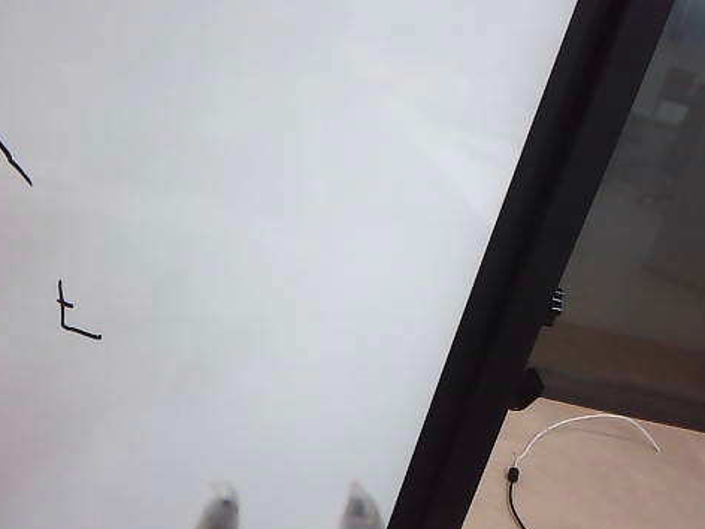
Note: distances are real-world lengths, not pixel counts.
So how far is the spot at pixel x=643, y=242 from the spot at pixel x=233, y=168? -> 215.0 centimeters
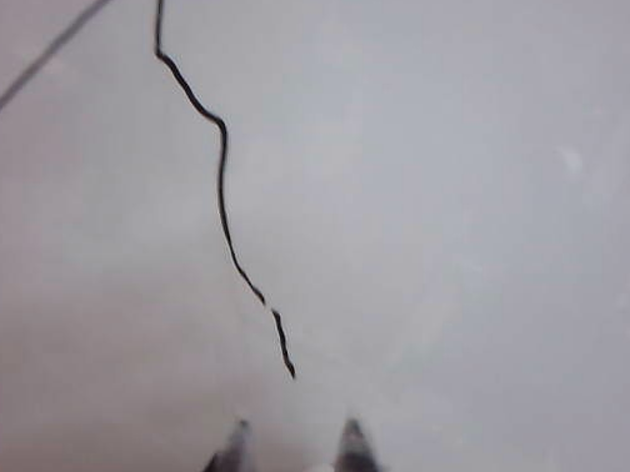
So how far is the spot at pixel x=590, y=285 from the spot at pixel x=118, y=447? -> 19.5 centimeters
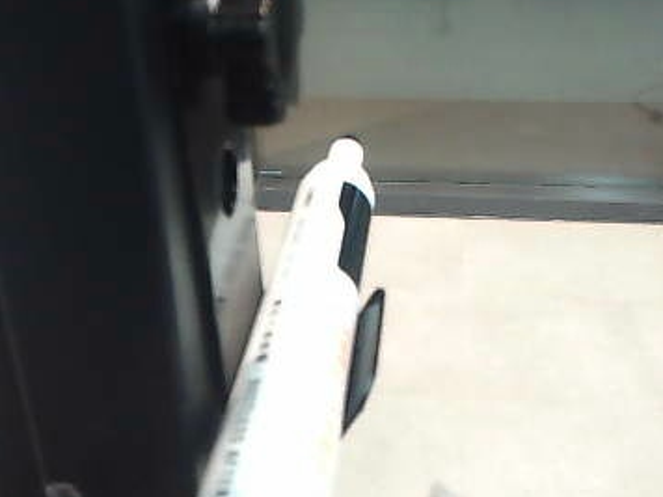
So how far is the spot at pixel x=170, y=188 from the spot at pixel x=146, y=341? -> 1.8 centimeters
